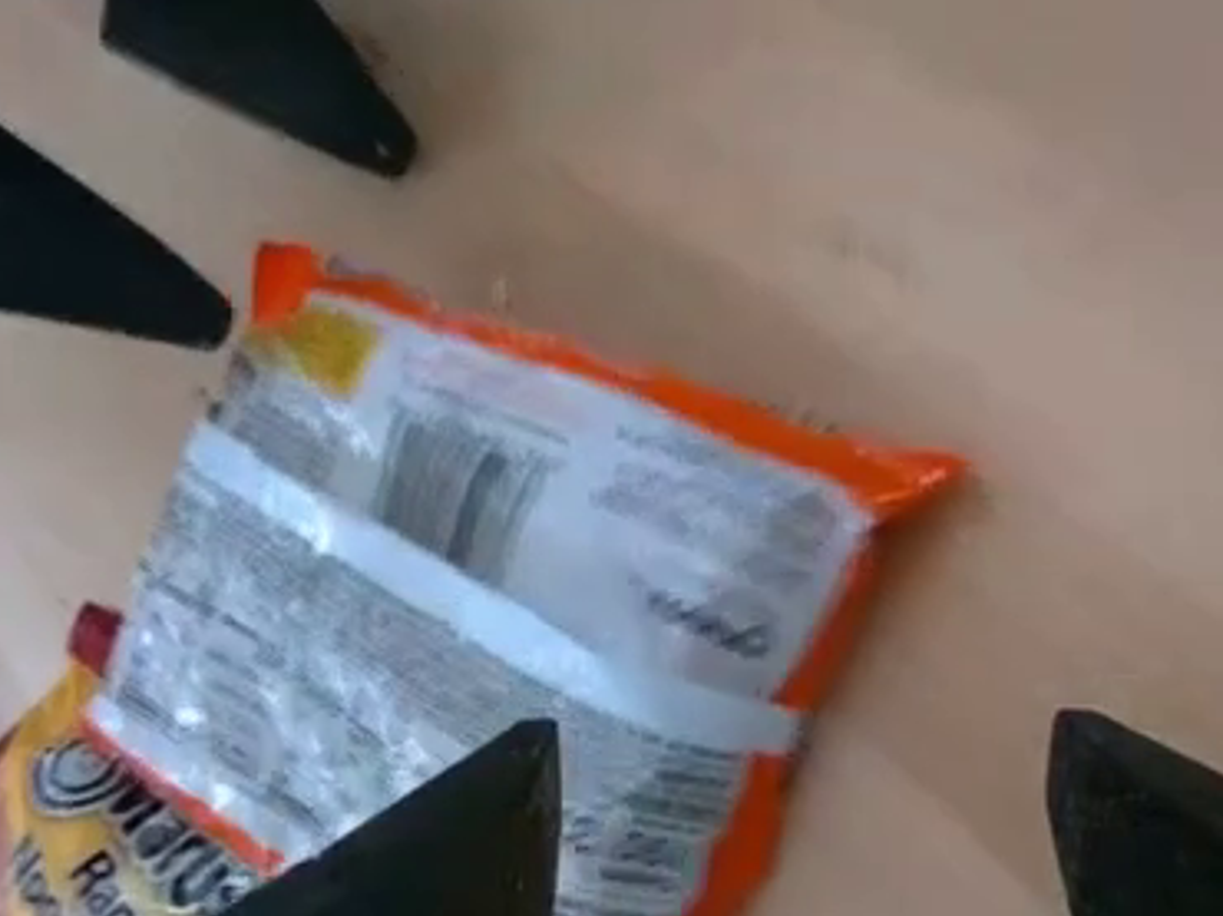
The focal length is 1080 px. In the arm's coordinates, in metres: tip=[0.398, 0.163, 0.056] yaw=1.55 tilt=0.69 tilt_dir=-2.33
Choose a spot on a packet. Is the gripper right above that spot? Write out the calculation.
Packet: pixel (497, 534)
Where the gripper would land: (1002, 730)
Gap right in the image ≈ -0.068 m
Gap up in the image ≈ 0.030 m
Image right, in the arm's axes = (cos(yaw), sin(yaw)) = (cos(1.55), sin(1.55)) = (0.021, 1.000)
Image up, in the arm's axes = (-sin(yaw), cos(yaw)) = (-1.000, 0.021)
Move = gap right × image right + gap up × image up = -0.068 × (0.021, 1.000) + 0.030 × (-1.000, 0.021) = (-0.031, -0.067) m
New position = tip + move = (0.398, 0.163) + (-0.031, -0.067) = (0.367, 0.096) m
Length of the move = √((-0.031)² + (-0.067)²) = 0.074 m
Lined up (within 0.02 m)? 0.074 ≥ 0.02, so no
